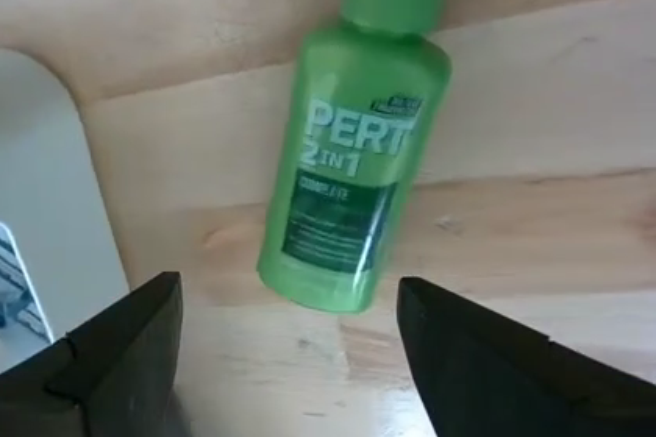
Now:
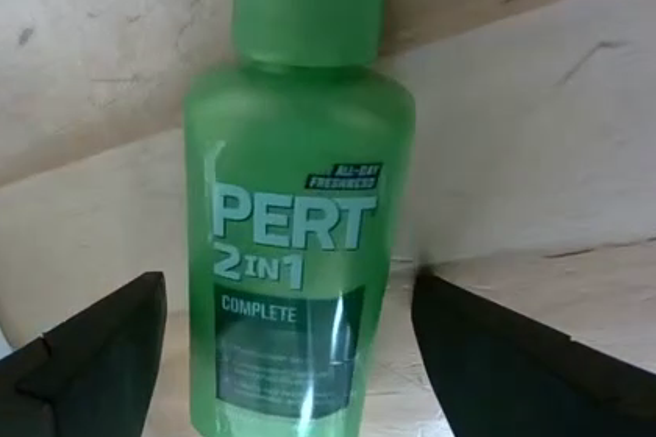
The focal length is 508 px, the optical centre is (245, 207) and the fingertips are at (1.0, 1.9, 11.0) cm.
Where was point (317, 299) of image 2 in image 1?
[364, 186]
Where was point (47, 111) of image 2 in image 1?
[181, 40]
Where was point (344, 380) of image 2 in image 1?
[372, 248]
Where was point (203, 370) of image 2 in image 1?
[275, 232]
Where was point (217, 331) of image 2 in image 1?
[292, 202]
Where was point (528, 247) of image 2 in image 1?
[513, 174]
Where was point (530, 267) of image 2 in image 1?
[513, 188]
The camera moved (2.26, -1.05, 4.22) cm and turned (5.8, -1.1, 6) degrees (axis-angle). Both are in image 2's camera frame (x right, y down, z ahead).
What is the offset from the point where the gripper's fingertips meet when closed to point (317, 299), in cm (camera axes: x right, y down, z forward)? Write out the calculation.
Match in image 1: (364, 186)
Lens distortion: small
With the camera's turn undone = (364, 186) rotated by (-5.8, 1.1, -6) degrees = (374, 224)
Parallax in y = 224 - 299 = -75 px
Pixels from centre = 224 - 207 = 17 px
Depth = (focal length × move down - pixels from centre × move ahead) / parallax = (508 × (-1.05) - 17 × 4.22) / (-75) = (-533.4 - 71.74) / (-75) = -605.14 / (-75) = 8.1 cm
Right of the camera = (x - centre x) × depth / focal length = (317 - 245) × 8.1 / 508 = 1.1 cm
Down from the camera = (y - centre y) × depth / focal length = (299 - 207) × 8.1 / 508 = 1.5 cm
From the fingertips = (right, down, depth) - fingertips = (1.1, 1.5, 8.1) - (1.0, 1.9, 11.0) = (0.1, -0.4, -2.9) cm
Between the fingers? maybe
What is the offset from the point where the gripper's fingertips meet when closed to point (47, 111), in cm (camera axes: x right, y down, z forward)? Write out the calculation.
Match in image 1: (181, 40)
Lens distortion: small
With the camera's turn undone = (181, 40) rotated by (-5.8, 1.1, -6) degrees = (178, 102)
Parallax in x = 178 - 47 = 131 px
Pixels from centre = 178 - 245 = -67 px
Depth = (focal length × move right - pixels from centre × move ahead) / parallax = (508 × 2.26 - (-67) × 4.22) / 131 = (1148.08 - (-282.74)) / 131 = 1430.82 / 131 = 10.9 cm
Right of the camera = (x - centre x) × depth / focal length = (47 - 245) × 10.9 / 508 = -4.2 cm
Down from the camera = (y - centre y) × depth / focal length = (111 - 207) × 10.9 / 508 = -2.1 cm
From the fingertips = (right, down, depth) - fingertips = (-4.2, -2.1, 10.9) - (1.0, 1.9, 11.0) = (-5.2, -4.0, -0.1) cm
Between the fingers? no
